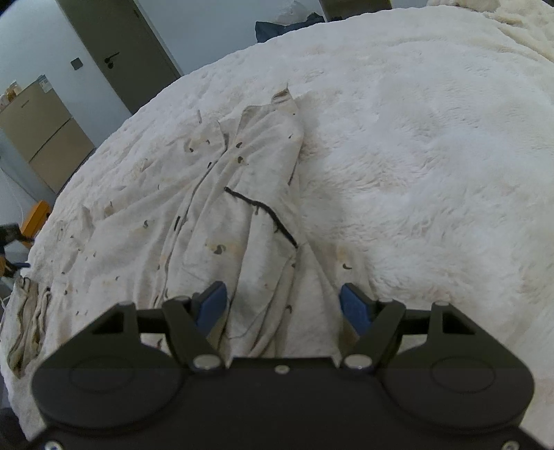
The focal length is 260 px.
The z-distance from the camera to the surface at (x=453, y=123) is twenty centimetres.
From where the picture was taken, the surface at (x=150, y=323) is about eight centimetres away.
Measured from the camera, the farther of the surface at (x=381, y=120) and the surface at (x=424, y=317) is the surface at (x=381, y=120).
